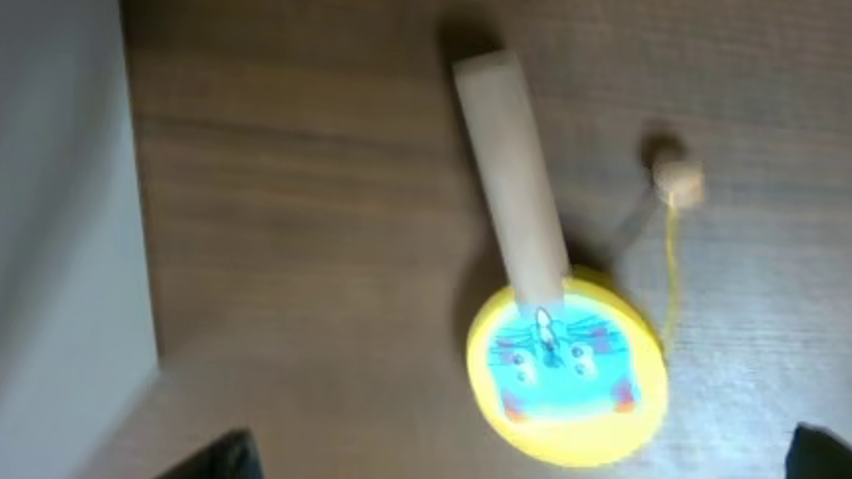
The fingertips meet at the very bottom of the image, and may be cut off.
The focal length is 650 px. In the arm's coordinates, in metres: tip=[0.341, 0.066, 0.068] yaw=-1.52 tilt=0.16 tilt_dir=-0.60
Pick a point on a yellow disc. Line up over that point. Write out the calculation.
Yellow disc: pixel (565, 360)
Where the gripper would land: (480, 276)
Gap right in the image ≈ 0.020 m
Gap up in the image ≈ -0.017 m
Image right, in the arm's axes = (cos(yaw), sin(yaw)) = (cos(-1.52), sin(-1.52)) = (0.051, -0.999)
Image up, in the arm's axes = (-sin(yaw), cos(yaw)) = (0.999, 0.051)
Move = gap right * image right + gap up * image up = 0.020 * (0.051, -0.999) + (-0.017) * (0.999, 0.051) = (-0.016, -0.021) m
New position = tip + move = (0.341, 0.066) + (-0.016, -0.021) = (0.325, 0.045) m
Distance to move = sqrt((-0.016)^2 + (-0.021)^2) = 0.026 m
Lined up before the move (within 0.02 m)? 0.026 >= 0.02, so no
